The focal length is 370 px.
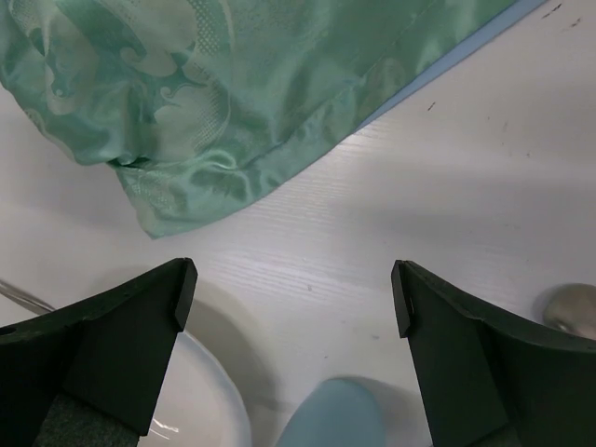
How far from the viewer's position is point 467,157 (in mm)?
234

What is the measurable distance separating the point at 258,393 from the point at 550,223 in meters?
0.27

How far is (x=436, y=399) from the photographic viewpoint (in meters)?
0.11

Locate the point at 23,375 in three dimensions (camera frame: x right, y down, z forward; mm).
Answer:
(-50, 27, 64)

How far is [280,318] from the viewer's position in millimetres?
308

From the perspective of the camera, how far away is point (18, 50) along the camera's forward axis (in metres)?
0.26

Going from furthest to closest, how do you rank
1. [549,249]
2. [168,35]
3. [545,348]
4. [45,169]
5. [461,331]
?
[45,169] → [549,249] → [168,35] → [461,331] → [545,348]

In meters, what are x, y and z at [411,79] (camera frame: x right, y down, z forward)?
(0.067, -0.090, 0.232)

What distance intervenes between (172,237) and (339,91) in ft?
0.60

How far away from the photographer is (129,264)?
340 millimetres

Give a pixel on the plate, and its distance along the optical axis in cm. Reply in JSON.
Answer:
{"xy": [200, 400], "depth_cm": 35.6}

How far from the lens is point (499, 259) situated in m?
0.24

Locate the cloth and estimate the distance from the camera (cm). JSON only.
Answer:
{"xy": [186, 93], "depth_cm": 24.7}

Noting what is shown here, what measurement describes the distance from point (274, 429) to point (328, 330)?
0.12m

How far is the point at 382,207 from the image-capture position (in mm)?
258

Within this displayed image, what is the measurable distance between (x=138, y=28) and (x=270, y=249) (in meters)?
0.17

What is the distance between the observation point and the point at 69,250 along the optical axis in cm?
35.9

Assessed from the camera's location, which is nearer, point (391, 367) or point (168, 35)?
point (168, 35)

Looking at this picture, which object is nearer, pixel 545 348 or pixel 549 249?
pixel 545 348
